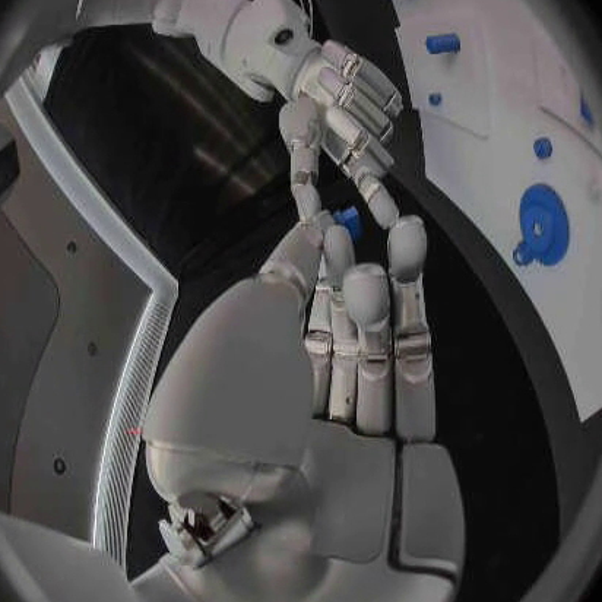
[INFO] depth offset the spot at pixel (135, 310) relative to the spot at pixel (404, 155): 86cm
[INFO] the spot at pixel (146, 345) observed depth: 126cm
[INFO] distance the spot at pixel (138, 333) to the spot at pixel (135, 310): 15cm
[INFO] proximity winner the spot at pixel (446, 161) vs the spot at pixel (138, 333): The spot at pixel (446, 161)
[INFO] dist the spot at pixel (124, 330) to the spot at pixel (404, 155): 176cm
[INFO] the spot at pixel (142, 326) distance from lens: 126cm
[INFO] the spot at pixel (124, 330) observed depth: 111cm
